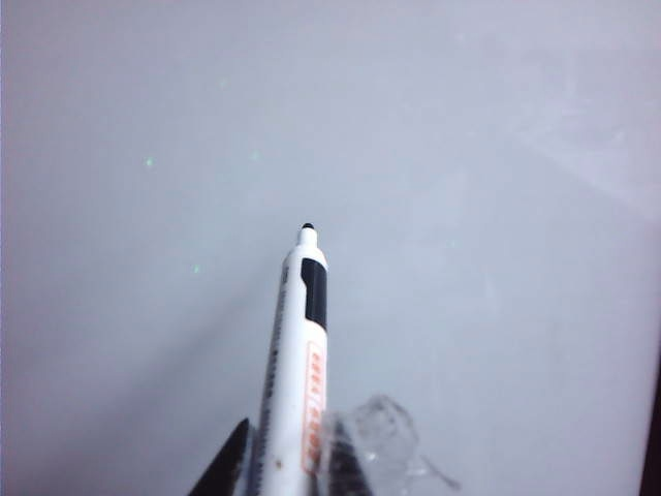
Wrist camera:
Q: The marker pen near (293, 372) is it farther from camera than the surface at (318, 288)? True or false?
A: false
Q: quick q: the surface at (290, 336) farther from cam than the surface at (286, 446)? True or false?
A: true
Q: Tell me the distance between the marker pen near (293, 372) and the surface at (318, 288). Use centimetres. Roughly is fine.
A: My estimate is 4cm.
